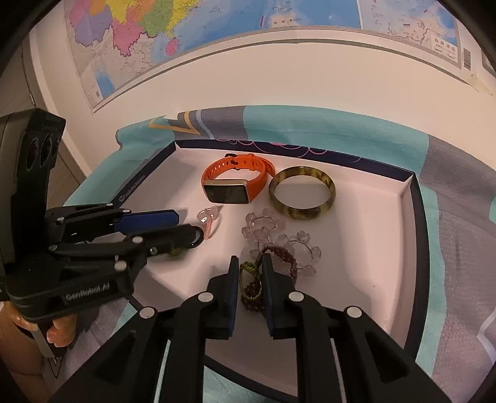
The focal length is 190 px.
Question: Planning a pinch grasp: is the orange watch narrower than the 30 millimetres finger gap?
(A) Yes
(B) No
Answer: (B) No

